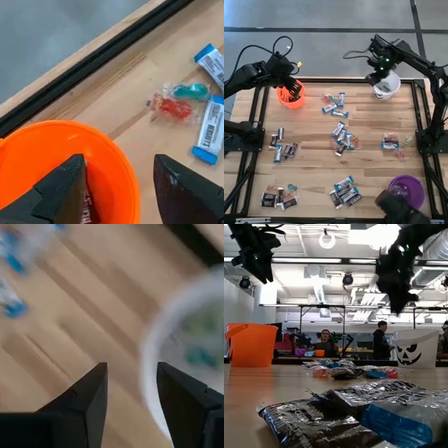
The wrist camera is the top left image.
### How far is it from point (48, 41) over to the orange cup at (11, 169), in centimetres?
around 125.2 centimetres

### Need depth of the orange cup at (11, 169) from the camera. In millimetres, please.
around 263 millimetres

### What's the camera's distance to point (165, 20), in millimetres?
around 422 millimetres

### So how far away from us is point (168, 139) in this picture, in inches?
around 14.3 inches

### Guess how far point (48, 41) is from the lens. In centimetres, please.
around 141.3 centimetres

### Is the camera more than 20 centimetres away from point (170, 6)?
yes

